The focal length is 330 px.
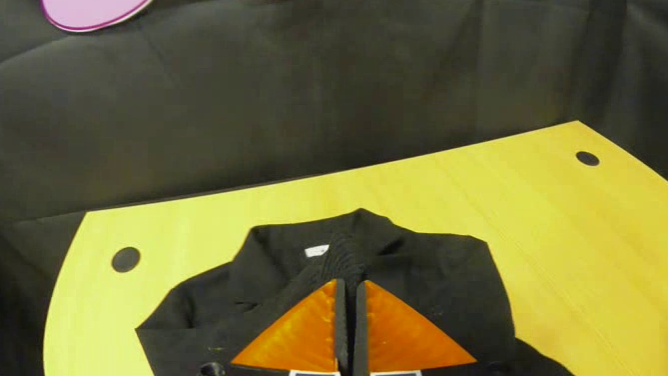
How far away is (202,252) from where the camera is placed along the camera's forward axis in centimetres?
38.3

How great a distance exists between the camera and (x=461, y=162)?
0.505 metres

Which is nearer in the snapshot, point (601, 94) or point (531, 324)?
point (531, 324)

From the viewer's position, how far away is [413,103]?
0.535 meters

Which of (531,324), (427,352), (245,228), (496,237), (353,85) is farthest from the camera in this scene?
(353,85)

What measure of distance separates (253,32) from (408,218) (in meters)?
0.370

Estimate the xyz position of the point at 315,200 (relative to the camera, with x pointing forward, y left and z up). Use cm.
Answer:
(45.7, 2.8, -2.1)

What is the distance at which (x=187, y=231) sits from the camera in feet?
1.362

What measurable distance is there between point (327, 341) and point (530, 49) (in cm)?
66.3

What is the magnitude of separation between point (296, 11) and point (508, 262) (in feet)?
1.561

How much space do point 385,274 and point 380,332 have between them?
0.222 metres

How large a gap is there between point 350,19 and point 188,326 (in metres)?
0.505

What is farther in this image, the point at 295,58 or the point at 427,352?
the point at 295,58

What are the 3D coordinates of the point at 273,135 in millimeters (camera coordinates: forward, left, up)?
(516, 103, 98)

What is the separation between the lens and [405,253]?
0.336 metres

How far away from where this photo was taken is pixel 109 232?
1.342ft

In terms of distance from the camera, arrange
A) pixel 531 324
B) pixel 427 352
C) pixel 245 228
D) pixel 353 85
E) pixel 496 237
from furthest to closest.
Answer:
pixel 353 85 > pixel 245 228 > pixel 496 237 > pixel 531 324 > pixel 427 352

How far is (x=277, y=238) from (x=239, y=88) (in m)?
0.261

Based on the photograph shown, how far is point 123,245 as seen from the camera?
0.390 meters

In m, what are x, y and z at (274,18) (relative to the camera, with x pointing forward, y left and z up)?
(0.387, 0.091, 0.271)

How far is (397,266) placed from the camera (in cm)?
32.1

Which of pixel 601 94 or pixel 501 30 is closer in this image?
pixel 501 30

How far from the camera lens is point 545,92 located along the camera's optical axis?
56.2 centimetres
